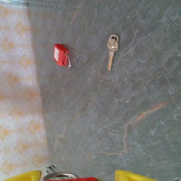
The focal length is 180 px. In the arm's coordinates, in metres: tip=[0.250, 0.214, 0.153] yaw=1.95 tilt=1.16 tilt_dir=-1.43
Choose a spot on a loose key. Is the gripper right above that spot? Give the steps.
Loose key: pixel (111, 49)
Spot straight below the gripper: (81, 178)
Gap right in the image ≈ -0.168 m, after correcting for the viewing angle (in raw pixels, the point is right of the landing spot)
Gap up in the image ≈ 0.082 m
Image right, in the arm's axes = (cos(yaw), sin(yaw)) = (cos(1.95), sin(1.95)) = (-0.370, 0.929)
Image up, in the arm's axes = (-sin(yaw), cos(yaw)) = (-0.929, -0.370)
Move = gap right × image right + gap up × image up = -0.168 × (-0.370, 0.929) + 0.082 × (-0.929, -0.370) = (-0.014, -0.186) m
Goal = tip + move = (0.250, 0.214) + (-0.014, -0.186) = (0.236, 0.028) m
Length of the move = √((-0.014)² + (-0.186)²) = 0.187 m
Lined up (within 0.02 m)? 0.187 ≥ 0.02, so no
